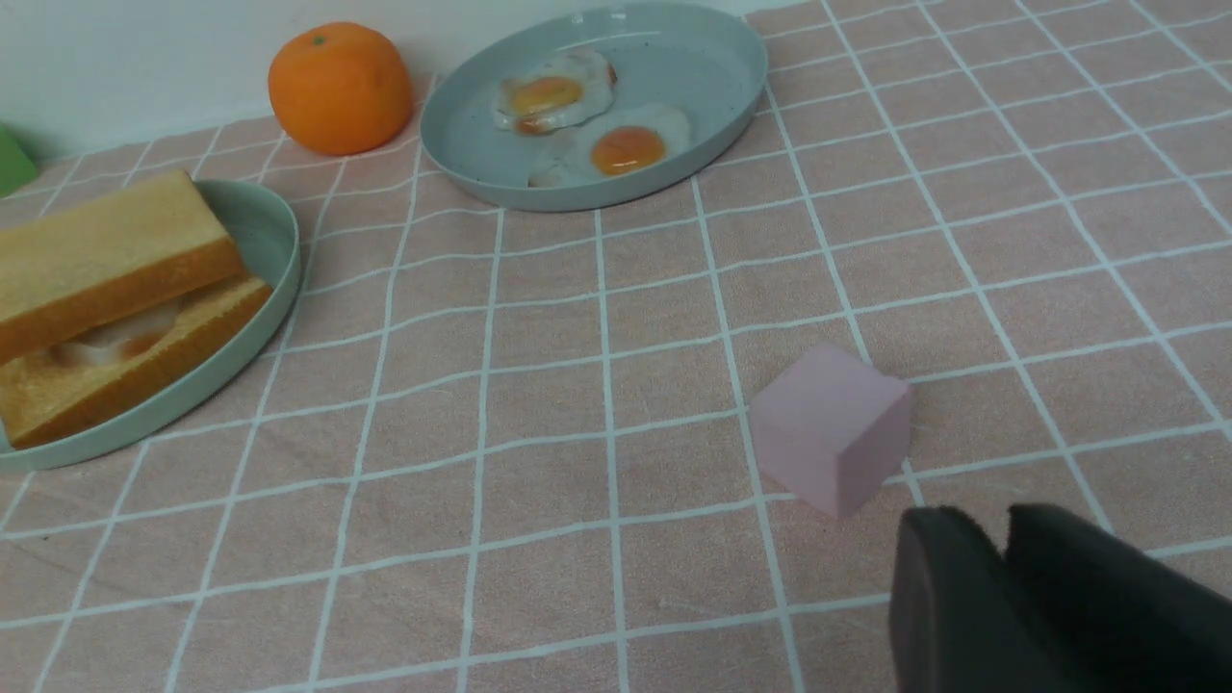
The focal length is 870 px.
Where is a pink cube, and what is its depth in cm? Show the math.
Pixel: (832, 427)
Opposite edges: (765, 387), (899, 467)
Size in pixels = √((899 − 765)² + (467 − 387)²) = 156 px
Physical size ≈ 4.9 cm
Distance from the camera = focal length × physical size / size in pixels = 870 × 4.9 / 156 = 27.3 cm
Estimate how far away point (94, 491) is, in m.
0.344
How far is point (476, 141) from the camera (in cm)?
47.2
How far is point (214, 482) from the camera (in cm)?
33.5
